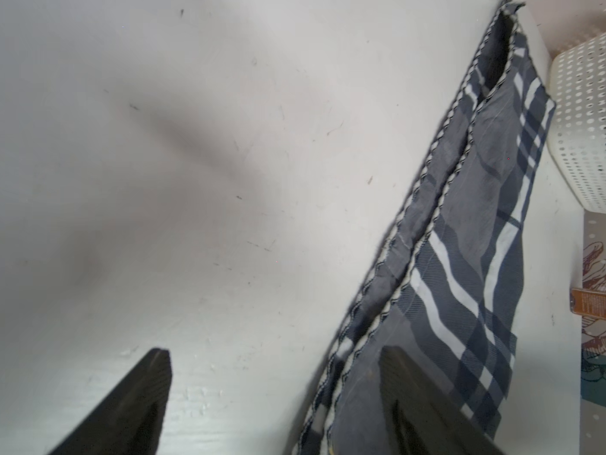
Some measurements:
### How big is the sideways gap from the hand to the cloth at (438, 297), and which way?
0.135 m to the right

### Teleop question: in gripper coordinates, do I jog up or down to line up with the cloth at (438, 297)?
down

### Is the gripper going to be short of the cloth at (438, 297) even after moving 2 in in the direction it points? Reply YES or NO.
YES

